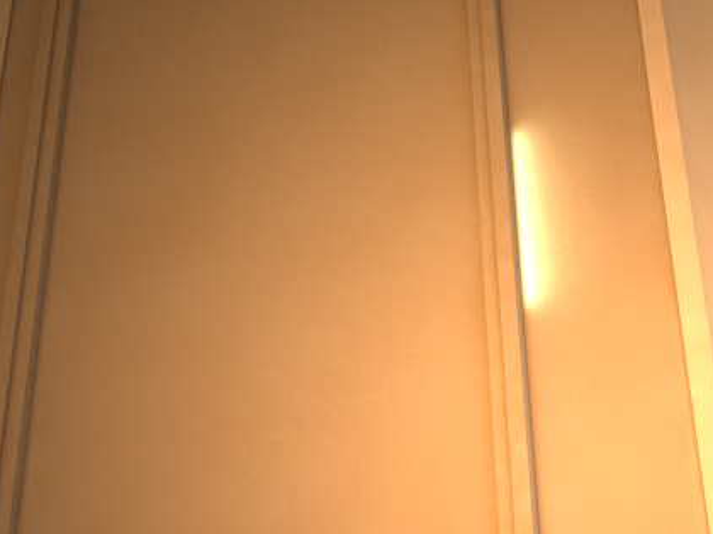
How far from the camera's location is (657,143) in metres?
1.75

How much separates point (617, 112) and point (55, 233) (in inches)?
31.3

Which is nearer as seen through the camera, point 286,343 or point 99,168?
point 286,343

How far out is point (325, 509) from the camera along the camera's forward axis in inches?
67.2

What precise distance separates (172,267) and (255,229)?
12 centimetres

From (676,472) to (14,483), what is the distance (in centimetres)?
83

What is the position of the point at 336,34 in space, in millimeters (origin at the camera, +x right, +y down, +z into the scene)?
(-22, -314, 2151)

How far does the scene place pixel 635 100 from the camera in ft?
5.93

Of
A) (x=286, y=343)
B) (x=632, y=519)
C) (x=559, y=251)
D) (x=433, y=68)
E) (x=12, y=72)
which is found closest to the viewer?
(x=632, y=519)

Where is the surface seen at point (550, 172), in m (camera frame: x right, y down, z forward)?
(0.23, -0.11, 1.82)

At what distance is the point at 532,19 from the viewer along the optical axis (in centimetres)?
198

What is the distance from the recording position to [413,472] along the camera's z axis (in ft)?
5.51

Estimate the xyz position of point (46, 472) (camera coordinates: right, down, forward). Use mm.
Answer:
(-375, 253, 1903)

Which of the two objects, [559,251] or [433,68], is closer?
[559,251]

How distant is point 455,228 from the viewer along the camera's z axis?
1.85 meters

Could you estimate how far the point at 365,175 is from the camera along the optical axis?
1975 millimetres

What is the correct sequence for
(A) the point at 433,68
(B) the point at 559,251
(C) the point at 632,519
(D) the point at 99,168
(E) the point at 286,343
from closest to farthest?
(C) the point at 632,519, (B) the point at 559,251, (E) the point at 286,343, (A) the point at 433,68, (D) the point at 99,168

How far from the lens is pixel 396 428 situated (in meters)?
1.72

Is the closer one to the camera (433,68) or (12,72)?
(433,68)

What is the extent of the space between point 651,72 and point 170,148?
0.69 metres

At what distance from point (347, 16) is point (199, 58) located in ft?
0.75

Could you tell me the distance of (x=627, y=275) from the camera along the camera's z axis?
5.49ft

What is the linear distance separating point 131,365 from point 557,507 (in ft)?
2.10
